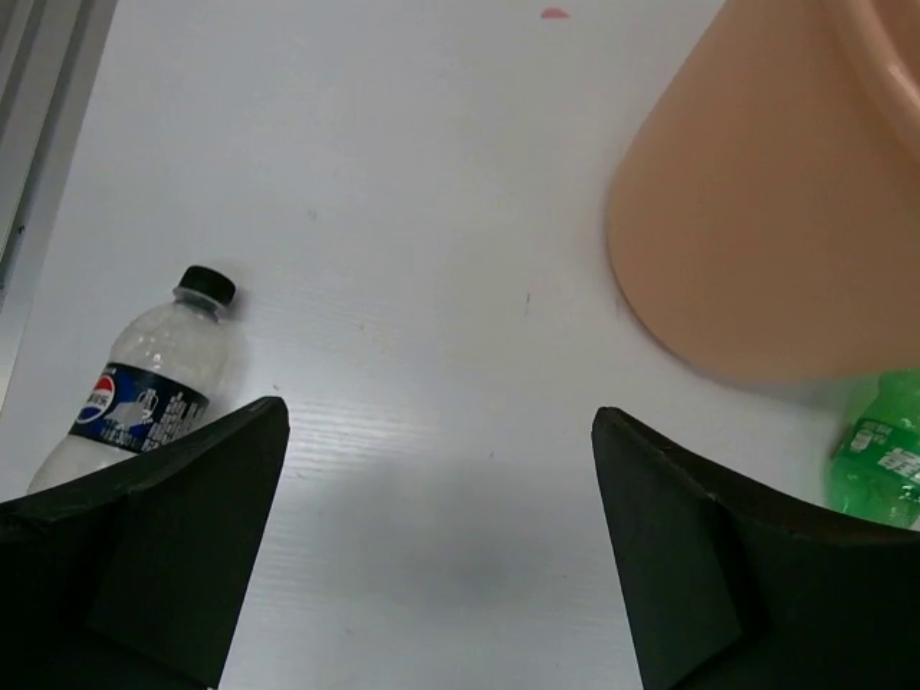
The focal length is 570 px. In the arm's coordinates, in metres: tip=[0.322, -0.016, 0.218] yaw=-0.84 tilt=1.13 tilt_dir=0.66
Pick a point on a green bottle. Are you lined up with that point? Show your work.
Green bottle: at (873, 473)
Spot straight below the gripper: (398, 457)
Error right in the image: about 0.295 m
Error up in the image: about -0.008 m
Image right, in the arm's axes = (cos(yaw), sin(yaw)) = (cos(-0.84), sin(-0.84)) = (0.667, -0.745)
Image up, in the arm's axes = (-sin(yaw), cos(yaw)) = (0.745, 0.667)
Move = error right * image right + error up * image up = 0.295 * (0.667, -0.745) + (-0.008) * (0.745, 0.667) = (0.191, -0.225) m
Goal = tip + move = (0.322, -0.016) + (0.191, -0.225) = (0.513, -0.241) m
Length of the move = sqrt(0.191^2 + (-0.225)^2) = 0.295 m
Lined up (within 0.02 m)? 0.295 >= 0.02, so no
